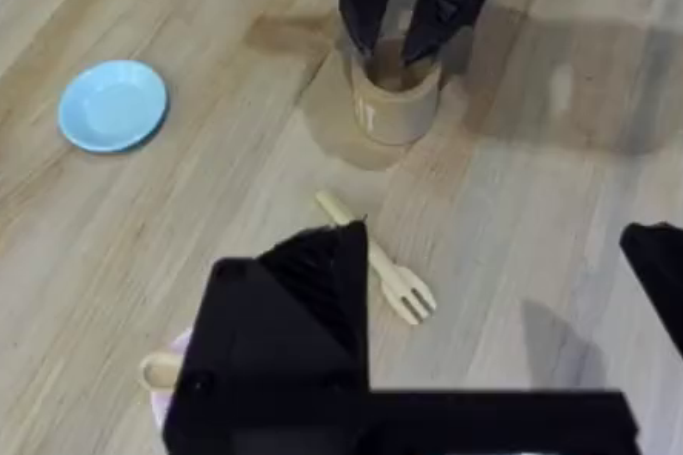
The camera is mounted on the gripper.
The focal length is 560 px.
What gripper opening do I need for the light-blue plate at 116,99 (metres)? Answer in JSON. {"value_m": 0.080}
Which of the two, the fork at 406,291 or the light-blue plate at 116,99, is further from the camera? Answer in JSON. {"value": "light-blue plate"}
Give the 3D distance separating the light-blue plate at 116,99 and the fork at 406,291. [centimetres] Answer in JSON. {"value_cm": 26.2}
